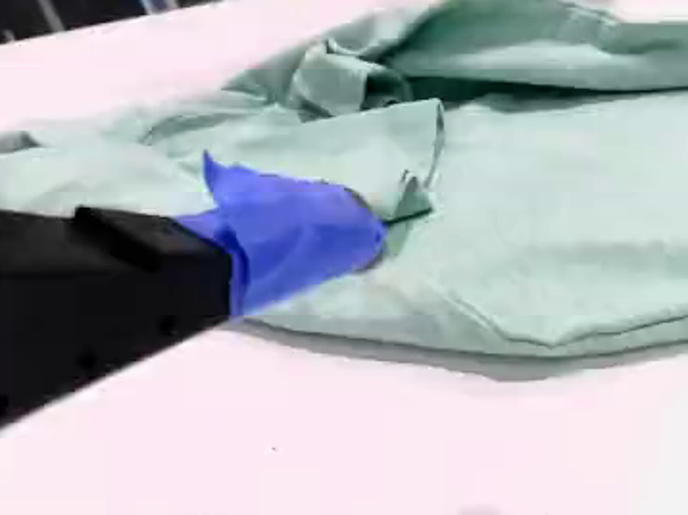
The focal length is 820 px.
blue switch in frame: nope
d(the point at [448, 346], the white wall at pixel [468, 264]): not in frame
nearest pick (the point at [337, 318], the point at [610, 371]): the point at [610, 371]
